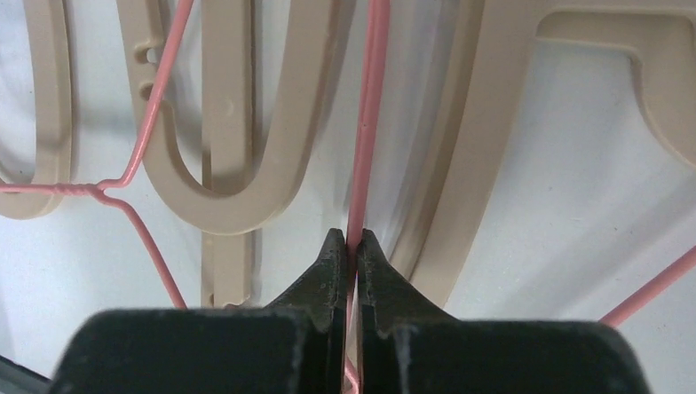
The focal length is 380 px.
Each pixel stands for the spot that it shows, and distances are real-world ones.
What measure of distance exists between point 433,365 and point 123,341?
1.02 inches

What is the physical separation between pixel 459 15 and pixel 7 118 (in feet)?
0.798

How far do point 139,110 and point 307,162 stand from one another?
77 mm

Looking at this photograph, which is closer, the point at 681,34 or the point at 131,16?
the point at 681,34

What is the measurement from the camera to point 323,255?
0.369 ft

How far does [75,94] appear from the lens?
19.1 centimetres

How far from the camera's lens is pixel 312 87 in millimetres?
132

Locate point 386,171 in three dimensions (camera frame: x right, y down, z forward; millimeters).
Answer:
(15, -10, 147)

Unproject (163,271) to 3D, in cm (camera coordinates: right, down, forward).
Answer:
(-9.2, 3.7, 19.4)

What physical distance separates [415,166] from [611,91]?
67 millimetres

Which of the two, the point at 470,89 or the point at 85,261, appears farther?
the point at 85,261

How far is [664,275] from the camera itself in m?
0.125

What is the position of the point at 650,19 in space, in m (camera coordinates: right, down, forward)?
(0.085, -0.050, 0.104)

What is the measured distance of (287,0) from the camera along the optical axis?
138 mm

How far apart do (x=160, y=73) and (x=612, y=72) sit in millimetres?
161

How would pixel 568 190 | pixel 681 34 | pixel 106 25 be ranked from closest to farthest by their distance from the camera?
1. pixel 681 34
2. pixel 568 190
3. pixel 106 25

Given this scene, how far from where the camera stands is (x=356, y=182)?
140 mm

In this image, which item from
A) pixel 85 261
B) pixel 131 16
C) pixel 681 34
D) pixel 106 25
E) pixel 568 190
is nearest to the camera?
pixel 681 34

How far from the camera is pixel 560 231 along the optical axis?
0.133 meters

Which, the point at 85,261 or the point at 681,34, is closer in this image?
the point at 681,34

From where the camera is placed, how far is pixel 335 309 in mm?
78

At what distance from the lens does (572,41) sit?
11.3cm

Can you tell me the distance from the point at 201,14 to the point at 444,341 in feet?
0.529
